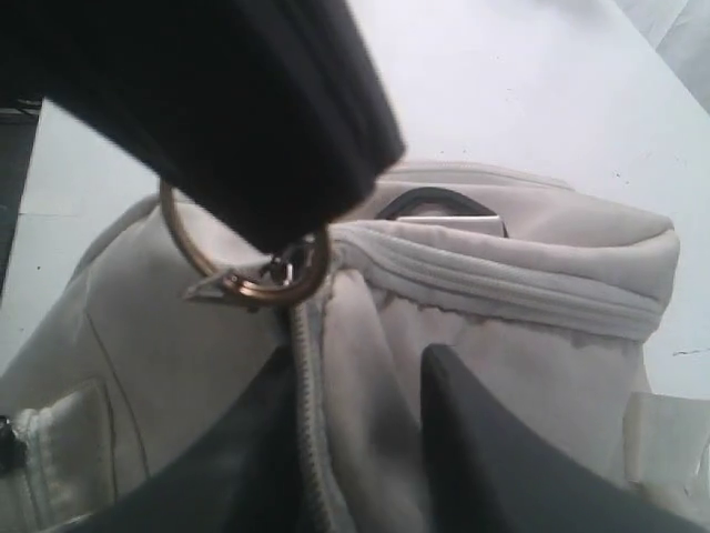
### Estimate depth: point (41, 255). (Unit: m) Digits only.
0.34

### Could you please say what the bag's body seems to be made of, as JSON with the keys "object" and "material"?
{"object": "bag", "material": "fabric"}

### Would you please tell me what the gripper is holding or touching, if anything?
The gripper appears to be at the ring on the bag's zipper, though it isn't clear whether it has a firm hold.

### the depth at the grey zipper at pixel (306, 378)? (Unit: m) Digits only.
0.10

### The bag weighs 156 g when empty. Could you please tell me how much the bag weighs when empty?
156 g

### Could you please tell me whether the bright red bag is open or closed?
The bag is open, but it is pale grey rather than bright red.

